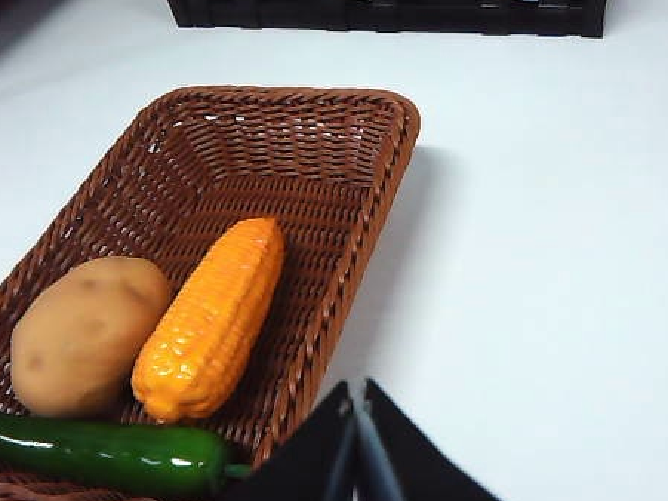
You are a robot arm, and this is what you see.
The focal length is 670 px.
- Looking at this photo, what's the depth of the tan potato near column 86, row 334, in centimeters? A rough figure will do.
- 33 centimeters from the camera.
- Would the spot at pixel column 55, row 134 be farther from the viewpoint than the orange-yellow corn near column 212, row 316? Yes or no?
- yes
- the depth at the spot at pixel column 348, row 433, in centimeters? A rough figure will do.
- Around 11 centimeters.
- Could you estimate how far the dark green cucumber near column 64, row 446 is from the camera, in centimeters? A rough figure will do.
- About 31 centimeters.
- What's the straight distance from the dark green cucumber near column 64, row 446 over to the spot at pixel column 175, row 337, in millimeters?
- It comes to 70 millimeters.
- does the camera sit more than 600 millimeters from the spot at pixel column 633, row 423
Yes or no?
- no
